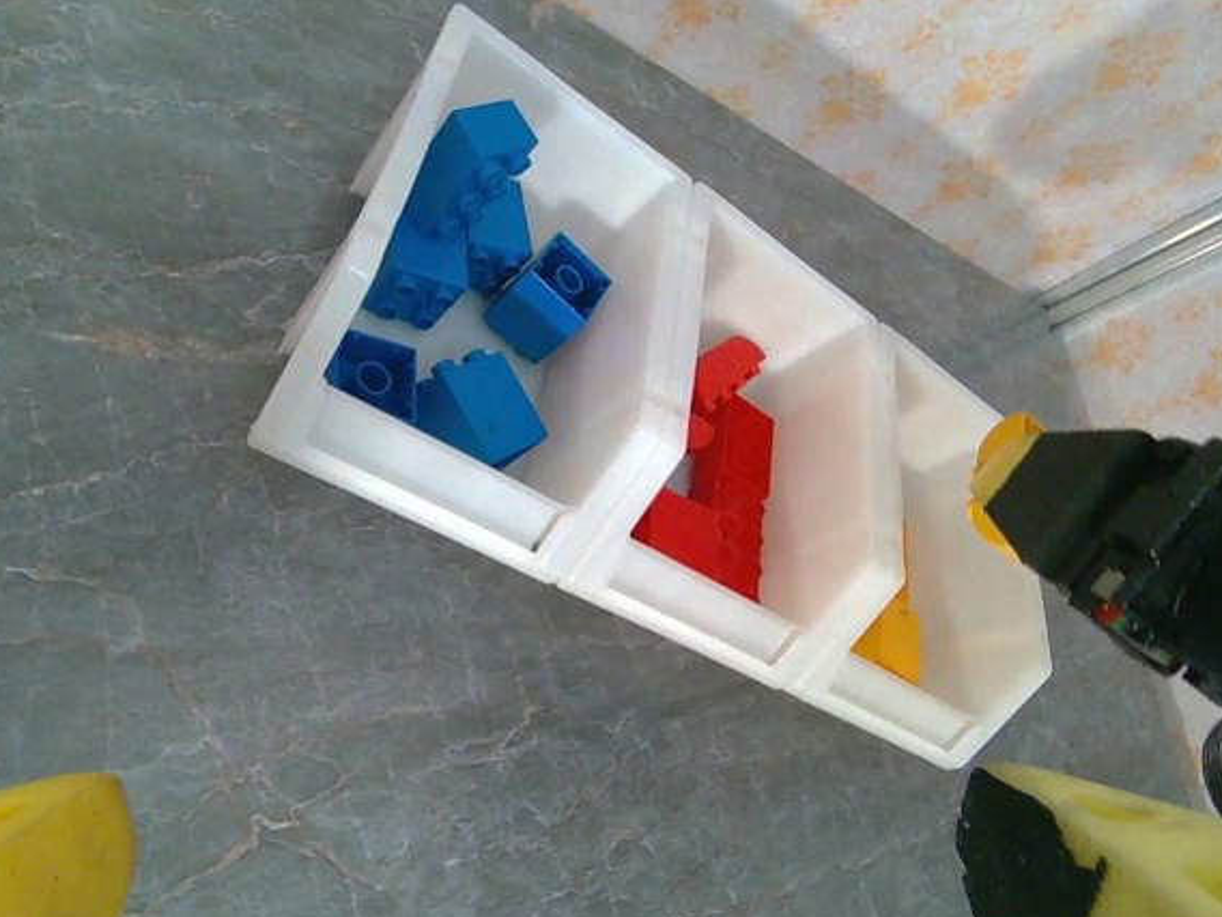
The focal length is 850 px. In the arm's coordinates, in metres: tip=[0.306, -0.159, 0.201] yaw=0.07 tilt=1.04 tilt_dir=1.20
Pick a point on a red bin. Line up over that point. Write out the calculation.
Red bin: pixel (820, 422)
Spot straight below the gripper: (148, 865)
Gap right in the image ≈ 0.253 m
Gap up in the image ≈ 0.197 m
Image right, in the arm's axes = (cos(yaw), sin(yaw)) = (cos(0.07), sin(0.07)) = (0.998, 0.070)
Image up, in the arm's axes = (-sin(yaw), cos(yaw)) = (-0.070, 0.998)
Move = gap right × image right + gap up × image up = 0.253 × (0.998, 0.070) + 0.197 × (-0.070, 0.998) = (0.239, 0.214) m
Goal = tip + move = (0.306, -0.159) + (0.239, 0.214) = (0.545, 0.055) m
Length of the move = √(0.239² + 0.214²) = 0.321 m
Lined up before the move (within 0.02 m)? 0.321 ≥ 0.02, so no
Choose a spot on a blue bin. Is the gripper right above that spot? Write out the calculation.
Blue bin: pixel (605, 186)
Spot straight below the gripper: (148, 865)
Gap right in the image ≈ 0.123 m
Gap up in the image ≈ 0.269 m
Image right, in the arm's axes = (cos(yaw), sin(yaw)) = (cos(0.07), sin(0.07)) = (0.998, 0.070)
Image up, in the arm's axes = (-sin(yaw), cos(yaw)) = (-0.070, 0.998)
Move = gap right × image right + gap up × image up = 0.123 × (0.998, 0.070) + 0.269 × (-0.070, 0.998) = (0.104, 0.277) m
Goal = tip + move = (0.306, -0.159) + (0.104, 0.277) = (0.410, 0.118) m
Length of the move = √(0.104² + 0.277²) = 0.296 m
Lined up (within 0.02 m)? 0.296 ≥ 0.02, so no
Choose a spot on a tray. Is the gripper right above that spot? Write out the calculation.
Tray: pixel (414, 500)
Spot straight below the gripper: (148, 865)
Gap right in the image ≈ 0.057 m
Gap up in the image ≈ 0.113 m
Image right, in the arm's axes = (cos(yaw), sin(yaw)) = (cos(0.07), sin(0.07)) = (0.998, 0.070)
Image up, in the arm's axes = (-sin(yaw), cos(yaw)) = (-0.070, 0.998)
Move = gap right × image right + gap up × image up = 0.057 × (0.998, 0.070) + 0.113 × (-0.070, 0.998) = (0.049, 0.117) m
Goal = tip + move = (0.306, -0.159) + (0.049, 0.117) = (0.355, -0.042) m
Length of the move = √(0.049² + 0.117²) = 0.127 m
Lined up (within 0.02 m)? 0.127 ≥ 0.02, so no
